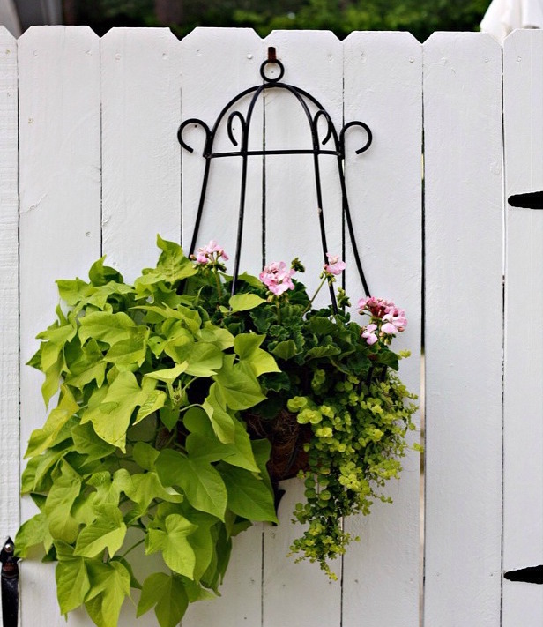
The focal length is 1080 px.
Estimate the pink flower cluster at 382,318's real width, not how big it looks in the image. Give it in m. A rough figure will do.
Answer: Approximately 0.08 metres.
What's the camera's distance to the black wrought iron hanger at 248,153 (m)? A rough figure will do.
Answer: Its depth is about 1.84 metres.
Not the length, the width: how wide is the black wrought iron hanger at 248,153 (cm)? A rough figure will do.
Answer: Probably around 37 centimetres.
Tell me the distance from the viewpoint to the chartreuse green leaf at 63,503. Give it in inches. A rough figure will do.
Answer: I'd say 66 inches.
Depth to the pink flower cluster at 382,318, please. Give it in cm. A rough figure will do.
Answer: I'd say 175 centimetres.
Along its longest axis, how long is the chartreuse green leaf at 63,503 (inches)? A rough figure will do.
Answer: 5 inches.
